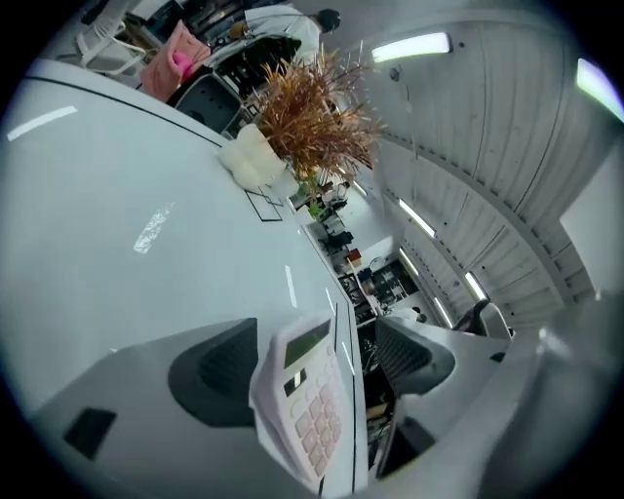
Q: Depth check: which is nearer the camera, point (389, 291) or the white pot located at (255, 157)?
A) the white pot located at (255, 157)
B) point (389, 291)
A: A
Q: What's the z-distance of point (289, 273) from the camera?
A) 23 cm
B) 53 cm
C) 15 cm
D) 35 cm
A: A
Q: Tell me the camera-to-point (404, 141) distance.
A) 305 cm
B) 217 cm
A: B
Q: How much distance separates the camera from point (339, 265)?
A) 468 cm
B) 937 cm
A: A
